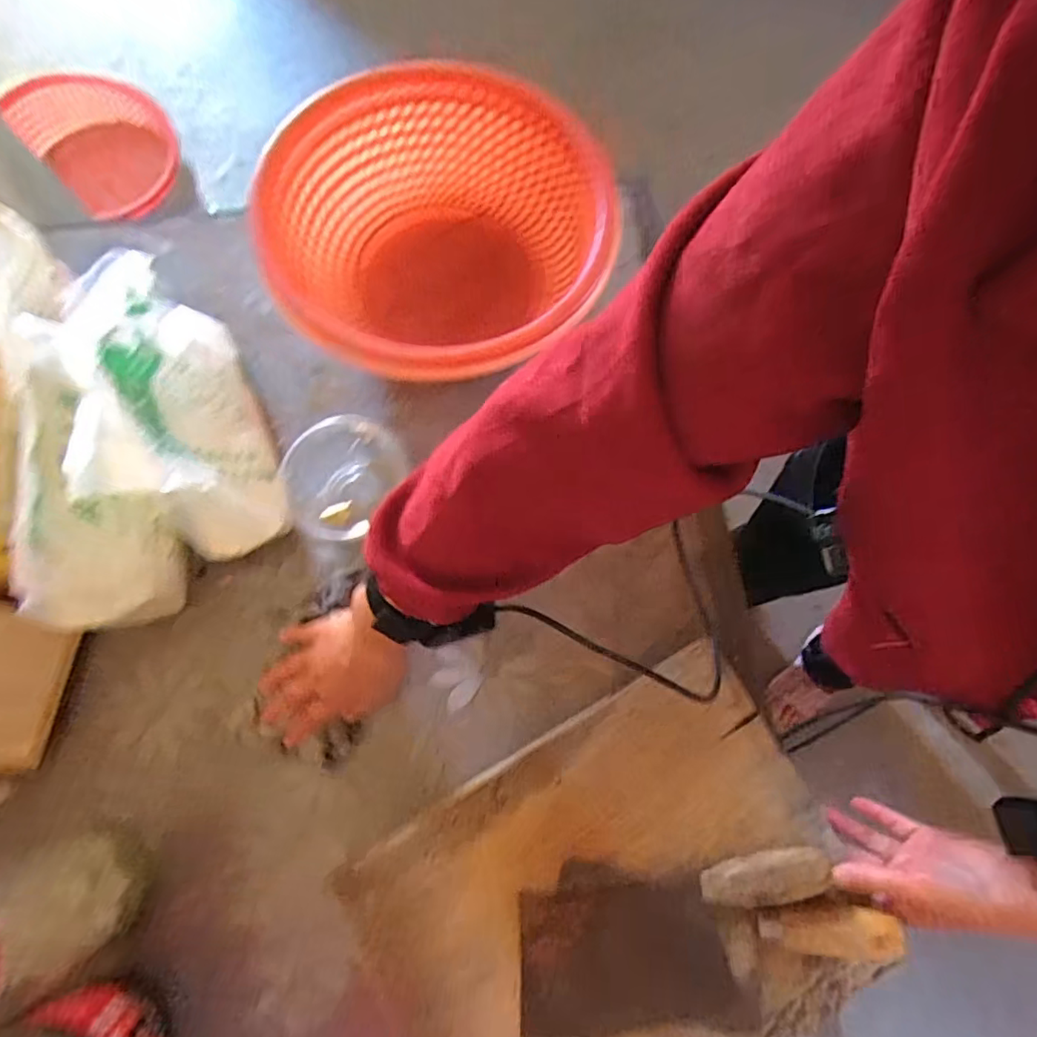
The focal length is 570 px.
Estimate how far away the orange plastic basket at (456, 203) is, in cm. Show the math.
Edges: (249, 221), (621, 221)
True size ≈ 36.5 cm
Size in pixels = 621 - 249 = 372 px
Distance = focal length * true size / size in pixels = 570 * 36.5 / 372 = 55.9 cm
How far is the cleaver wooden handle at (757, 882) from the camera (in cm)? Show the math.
Edges: (700, 890), (831, 868)
True size ≈ 10.1 cm
Size in pixels = sqrt((831 - 700)^2 + (890 - 868)^2) = 133 px
Distance = focal length * true size / size in pixels = 570 * 10.1 / 133 = 43.3 cm
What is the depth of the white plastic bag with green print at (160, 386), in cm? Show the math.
Edges: (141, 251), (205, 559)
True size ≈ 27.7 cm
Size in pixels = sqrt((205 - 141)^2 + (559 - 251)^2) = 315 px
Distance = focal length * true size / size in pixels = 570 * 27.7 / 315 = 50.1 cm
